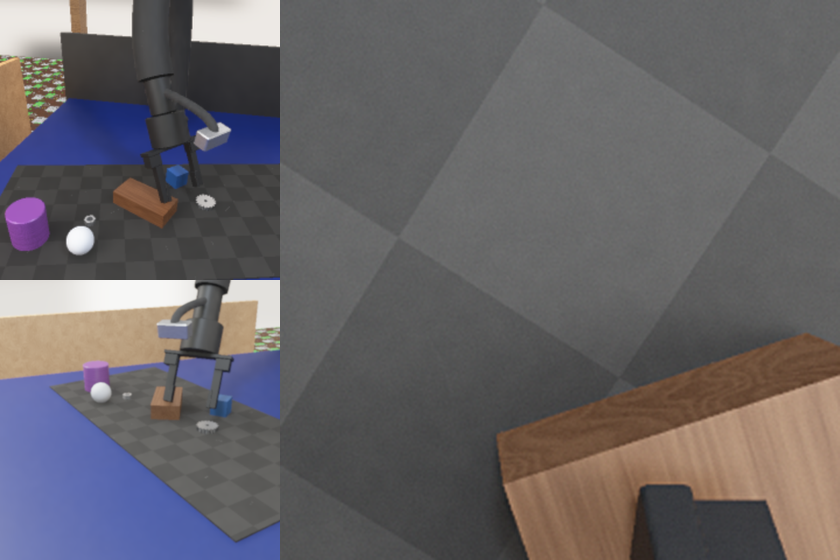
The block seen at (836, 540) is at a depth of 13.6 centimeters.
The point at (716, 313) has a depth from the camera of 15.9 centimeters.
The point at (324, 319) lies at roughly 15.3 centimeters from the camera.
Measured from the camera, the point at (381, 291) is 15.4 centimeters away.
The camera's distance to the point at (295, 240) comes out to 15.1 centimeters.
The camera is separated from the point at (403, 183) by 15.2 centimeters.
